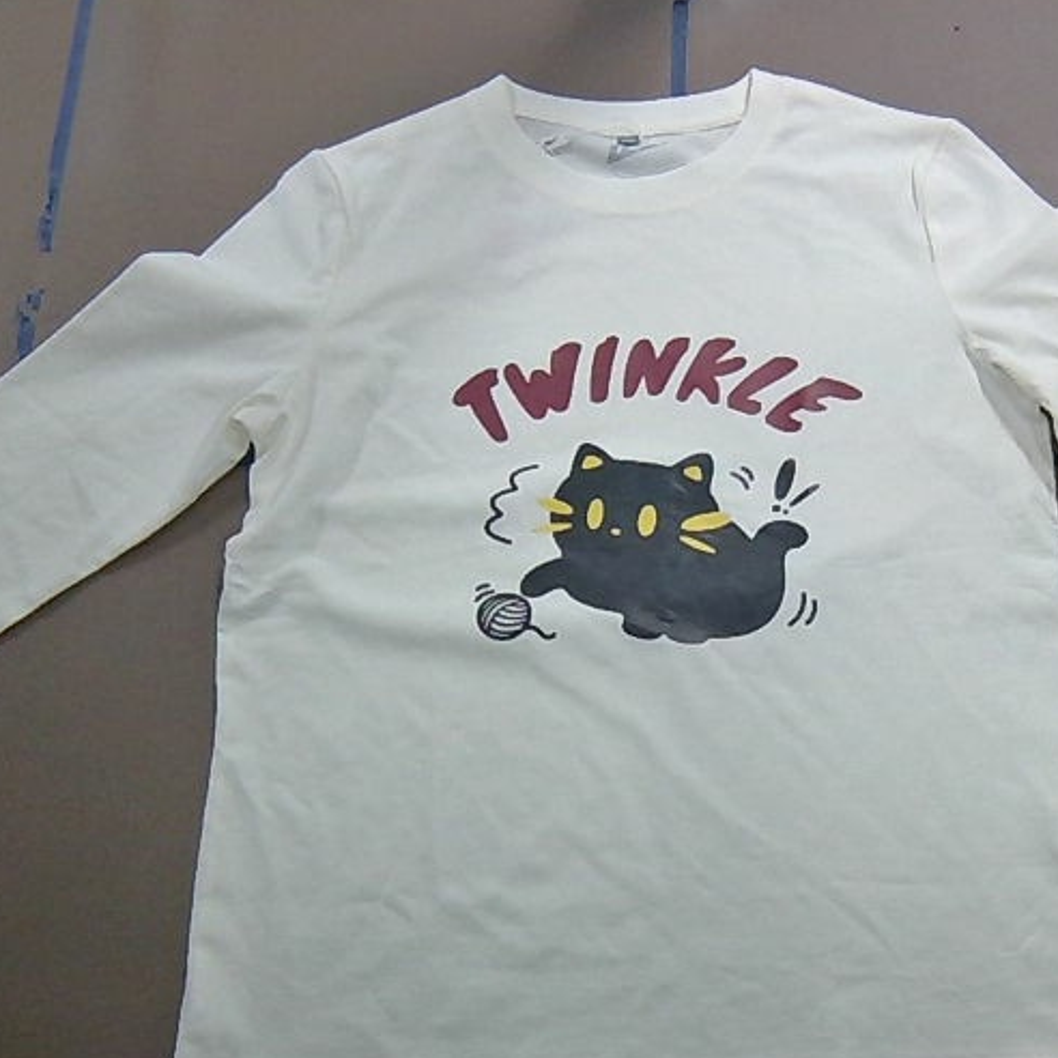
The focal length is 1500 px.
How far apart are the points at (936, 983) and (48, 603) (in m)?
0.54
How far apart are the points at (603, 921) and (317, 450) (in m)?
0.33
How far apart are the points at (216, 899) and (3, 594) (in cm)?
22.5
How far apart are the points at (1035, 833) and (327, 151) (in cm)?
61.3
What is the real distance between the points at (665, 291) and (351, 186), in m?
0.21
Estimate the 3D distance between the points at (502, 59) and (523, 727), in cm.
47.2
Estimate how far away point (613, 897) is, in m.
0.80
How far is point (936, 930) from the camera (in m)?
0.80
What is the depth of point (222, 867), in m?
0.81
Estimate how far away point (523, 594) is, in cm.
86.5
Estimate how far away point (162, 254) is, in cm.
93.3
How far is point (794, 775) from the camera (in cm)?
82.8
